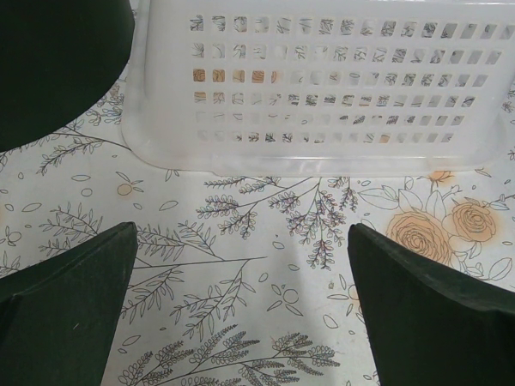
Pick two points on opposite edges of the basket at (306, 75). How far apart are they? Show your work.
Real size ≈ 24.3 cm
Edge pixels: (129, 75), (514, 75)
Size in the image = 514 - 129 = 385 px
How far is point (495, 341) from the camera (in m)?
0.063
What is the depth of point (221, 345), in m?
0.185
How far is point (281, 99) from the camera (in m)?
0.207
